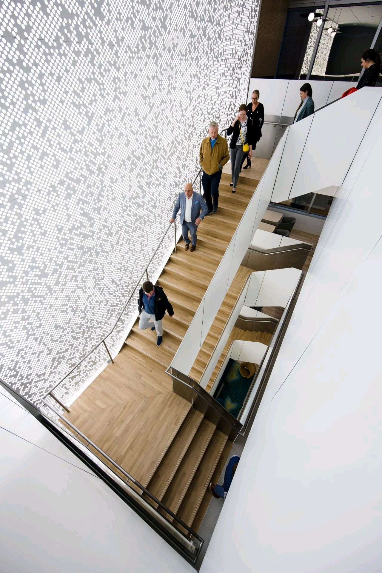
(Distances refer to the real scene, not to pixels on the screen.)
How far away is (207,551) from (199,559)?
157 millimetres

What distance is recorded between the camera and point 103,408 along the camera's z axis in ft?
14.7

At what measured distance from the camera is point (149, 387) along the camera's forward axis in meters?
4.75

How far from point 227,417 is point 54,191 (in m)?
4.29

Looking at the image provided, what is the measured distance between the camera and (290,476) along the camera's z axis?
105cm

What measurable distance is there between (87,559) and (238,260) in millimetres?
4618

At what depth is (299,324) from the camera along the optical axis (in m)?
2.69

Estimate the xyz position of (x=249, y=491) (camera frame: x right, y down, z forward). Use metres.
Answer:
(0.43, 1.51, 1.97)

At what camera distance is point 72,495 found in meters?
1.47

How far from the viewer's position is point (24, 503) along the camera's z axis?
3.46 feet

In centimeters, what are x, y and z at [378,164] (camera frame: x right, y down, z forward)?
(106, -68, 150)

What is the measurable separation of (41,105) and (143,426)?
443cm

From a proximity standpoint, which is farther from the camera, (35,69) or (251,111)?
(251,111)

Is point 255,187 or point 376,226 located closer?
point 376,226

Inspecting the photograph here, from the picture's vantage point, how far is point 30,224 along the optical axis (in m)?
2.93

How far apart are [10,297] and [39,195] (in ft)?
3.92

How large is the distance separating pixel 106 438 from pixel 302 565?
4036 millimetres

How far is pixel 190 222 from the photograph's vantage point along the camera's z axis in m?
4.79

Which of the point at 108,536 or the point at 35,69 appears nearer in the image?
the point at 108,536

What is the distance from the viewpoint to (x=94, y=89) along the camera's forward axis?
10.3 ft

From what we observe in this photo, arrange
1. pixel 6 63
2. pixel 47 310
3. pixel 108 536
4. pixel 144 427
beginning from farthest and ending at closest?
pixel 144 427
pixel 47 310
pixel 6 63
pixel 108 536

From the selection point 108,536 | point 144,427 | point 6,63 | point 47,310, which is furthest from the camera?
point 144,427

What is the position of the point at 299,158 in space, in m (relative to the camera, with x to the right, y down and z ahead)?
(2.08, -2.46, 5.10)
